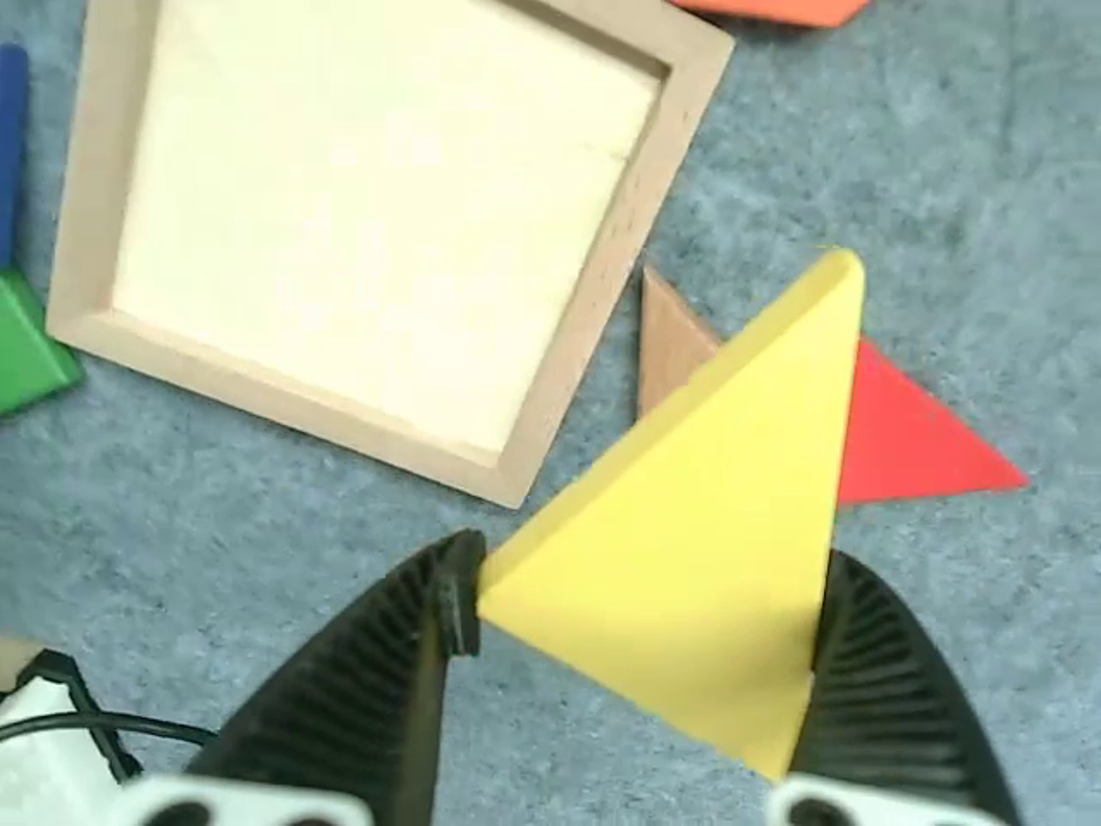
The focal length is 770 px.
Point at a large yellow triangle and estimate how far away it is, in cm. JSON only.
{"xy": [706, 568], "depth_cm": 10.6}
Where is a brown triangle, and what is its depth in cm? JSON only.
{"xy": [670, 334], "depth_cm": 18.0}
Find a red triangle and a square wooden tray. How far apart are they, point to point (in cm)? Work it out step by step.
Red triangle: at (910, 448), depth ≈ 19.2 cm
Square wooden tray: at (592, 334), depth ≈ 18.1 cm
Offset in the image plane ≈ 8.3 cm
Depth offset = 19.2 − 18.1 = 1.1 cm
Total distance = √(offset in the image plane² + depth offset²) = √(8.3² + 1.1²) = 8.4 cm
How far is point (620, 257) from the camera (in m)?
0.173
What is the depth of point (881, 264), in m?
0.182
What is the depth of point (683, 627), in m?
0.111
